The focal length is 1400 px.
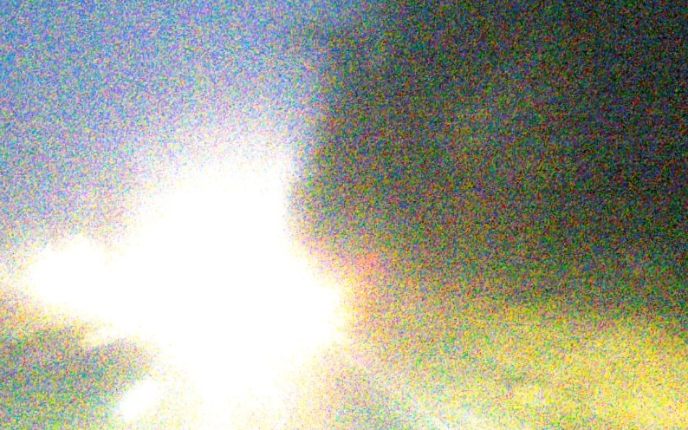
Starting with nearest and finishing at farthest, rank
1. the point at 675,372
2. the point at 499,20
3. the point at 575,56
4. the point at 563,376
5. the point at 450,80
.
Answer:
the point at 675,372 → the point at 563,376 → the point at 575,56 → the point at 499,20 → the point at 450,80

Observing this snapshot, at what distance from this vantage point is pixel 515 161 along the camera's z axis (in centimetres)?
3968

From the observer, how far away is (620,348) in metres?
17.7

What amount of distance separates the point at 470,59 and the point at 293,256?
805 cm

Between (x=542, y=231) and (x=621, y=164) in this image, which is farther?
(x=542, y=231)

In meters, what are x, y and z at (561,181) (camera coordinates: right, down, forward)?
(4.82, -0.70, 31.41)

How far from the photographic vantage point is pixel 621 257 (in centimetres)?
2815

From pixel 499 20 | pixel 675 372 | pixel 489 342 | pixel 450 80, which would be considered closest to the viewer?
pixel 675 372

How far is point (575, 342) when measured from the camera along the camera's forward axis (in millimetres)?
19562

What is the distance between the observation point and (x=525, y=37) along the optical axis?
31786 millimetres

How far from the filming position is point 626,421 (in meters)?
13.7

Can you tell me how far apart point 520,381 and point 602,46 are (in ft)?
35.7

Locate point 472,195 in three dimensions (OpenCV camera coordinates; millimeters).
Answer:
(4026, -564, 44297)

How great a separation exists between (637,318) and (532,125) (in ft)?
48.7

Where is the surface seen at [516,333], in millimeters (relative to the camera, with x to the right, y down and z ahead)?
(2820, 1848, 23009)

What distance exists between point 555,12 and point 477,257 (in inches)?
643

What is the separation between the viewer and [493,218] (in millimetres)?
41090

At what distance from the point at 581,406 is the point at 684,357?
75.0 inches

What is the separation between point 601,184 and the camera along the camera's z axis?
28695 millimetres

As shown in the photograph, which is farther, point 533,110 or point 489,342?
point 533,110

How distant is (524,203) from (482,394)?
21.9 metres

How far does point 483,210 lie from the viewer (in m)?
43.7

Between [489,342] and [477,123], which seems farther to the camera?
[477,123]
